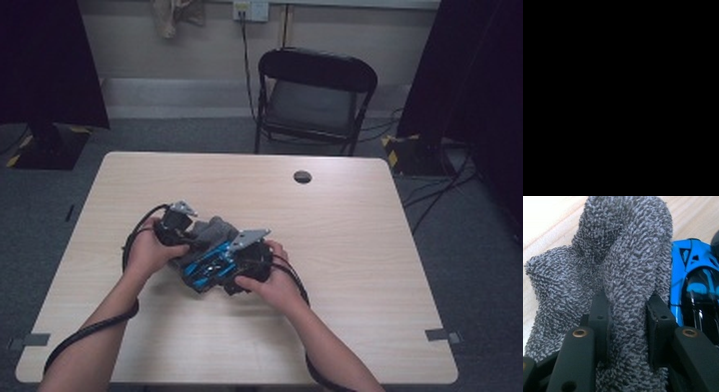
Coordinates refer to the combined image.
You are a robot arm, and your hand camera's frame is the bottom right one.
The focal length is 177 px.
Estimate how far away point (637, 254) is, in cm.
8.1
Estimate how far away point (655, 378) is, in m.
0.071
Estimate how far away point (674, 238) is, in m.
0.159
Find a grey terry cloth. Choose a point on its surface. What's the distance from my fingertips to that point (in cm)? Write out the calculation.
Where the fingertips would meet: pixel (624, 304), depth ≈ 11.2 cm
Grey terry cloth: pixel (610, 269), depth ≈ 8.6 cm
Forward = object depth − fingertip depth = 8.6 − 11.2 = -2.6 cm
Right of the fingertips ≈ -0.9 cm
Down from the fingertips ≈ -1.8 cm
Total distance = √(forward² + right² + down²) = √((-2.6)² + (-0.9)² + (-1.8)²) = 3.3 cm
